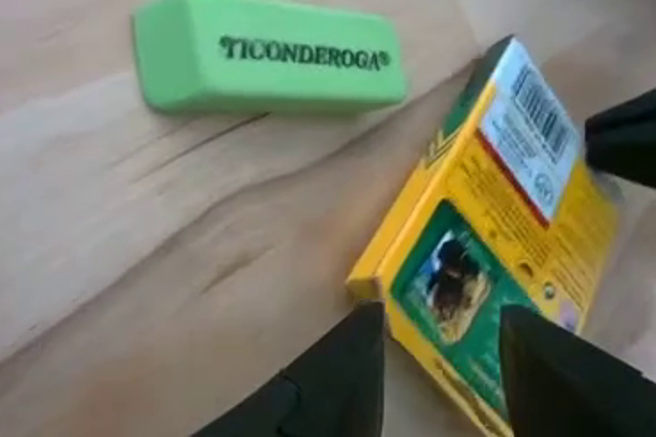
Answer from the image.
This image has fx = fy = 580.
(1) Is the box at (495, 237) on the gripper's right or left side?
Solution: Right.
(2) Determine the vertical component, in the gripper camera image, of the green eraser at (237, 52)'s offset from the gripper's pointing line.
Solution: 4.9 cm up.
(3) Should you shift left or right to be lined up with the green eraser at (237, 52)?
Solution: Left.
